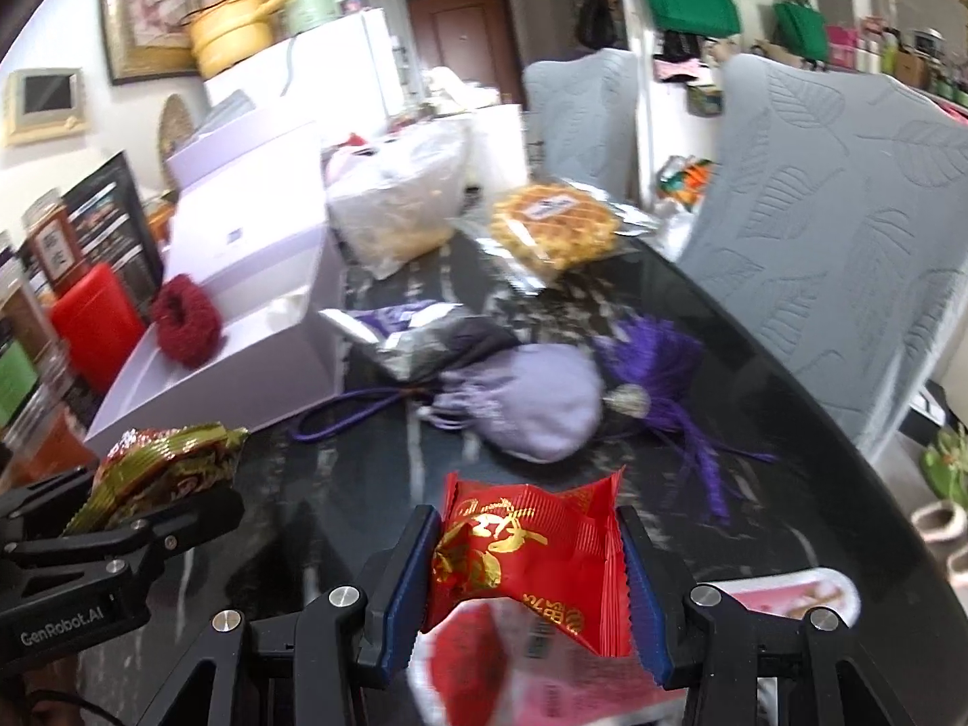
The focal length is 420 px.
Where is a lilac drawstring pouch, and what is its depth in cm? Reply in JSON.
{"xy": [532, 401], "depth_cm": 18.2}
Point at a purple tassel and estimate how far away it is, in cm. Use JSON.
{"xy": [660, 359], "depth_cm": 21.9}
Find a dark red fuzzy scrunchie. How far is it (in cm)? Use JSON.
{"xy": [185, 315], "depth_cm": 29.7}
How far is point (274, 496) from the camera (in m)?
0.20
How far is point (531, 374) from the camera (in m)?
0.19
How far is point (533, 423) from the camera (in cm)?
18.0
